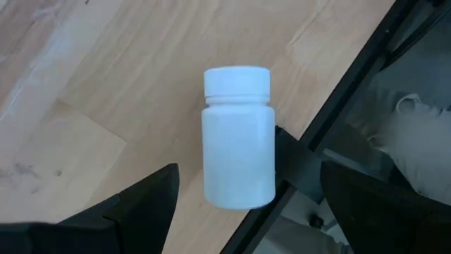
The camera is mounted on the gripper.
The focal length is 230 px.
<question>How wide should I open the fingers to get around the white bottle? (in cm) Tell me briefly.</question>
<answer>3.7 centimeters, roughly.</answer>
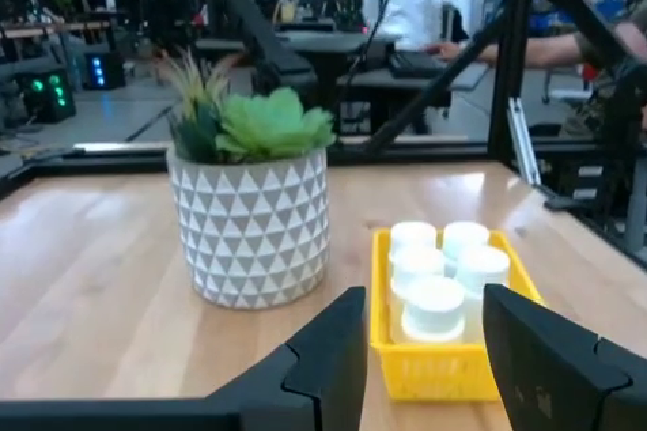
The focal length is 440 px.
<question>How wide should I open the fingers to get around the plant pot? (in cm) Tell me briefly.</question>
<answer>12.0 centimeters, roughly.</answer>
